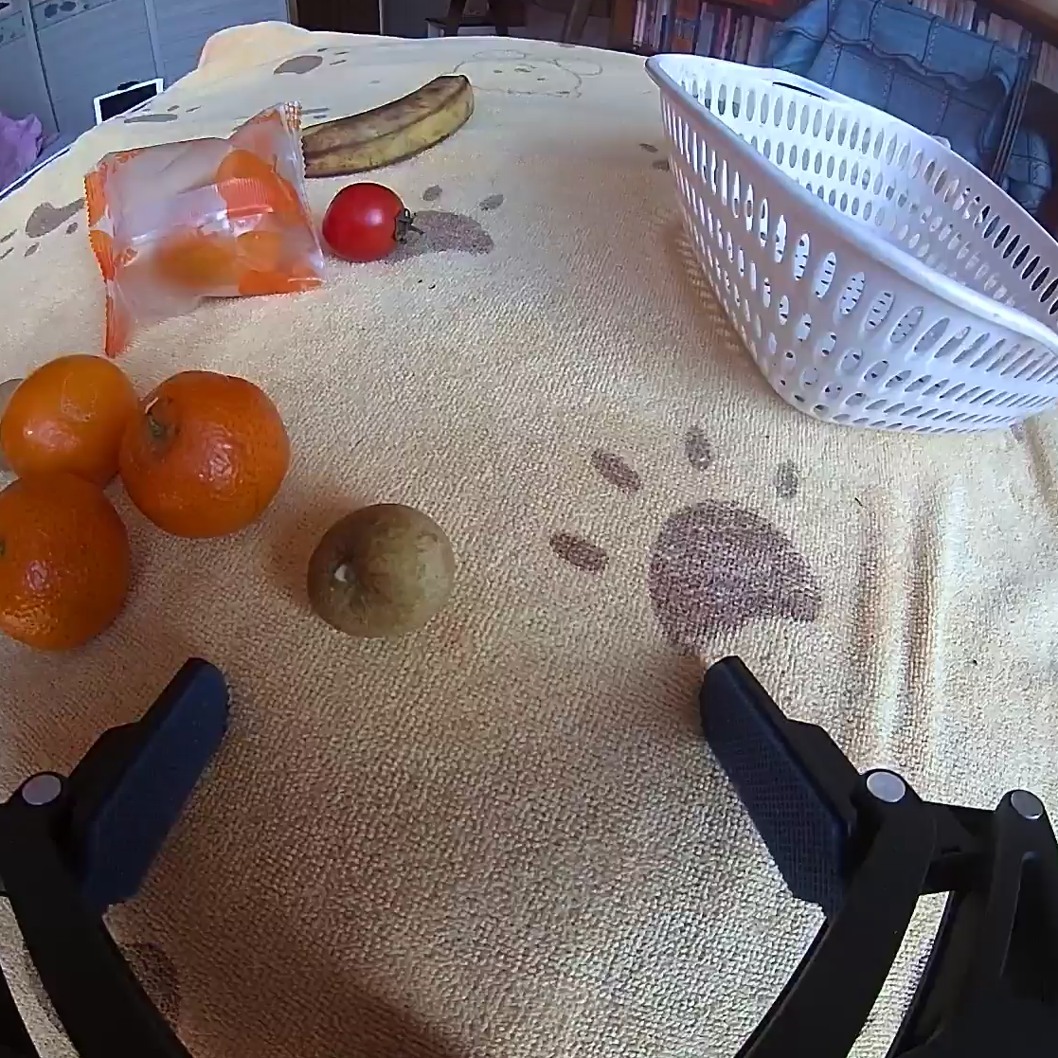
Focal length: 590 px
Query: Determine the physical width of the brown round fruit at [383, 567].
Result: 0.028m
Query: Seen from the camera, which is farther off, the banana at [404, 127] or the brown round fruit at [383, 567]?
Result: The banana
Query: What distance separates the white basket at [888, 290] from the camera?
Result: 0.086m
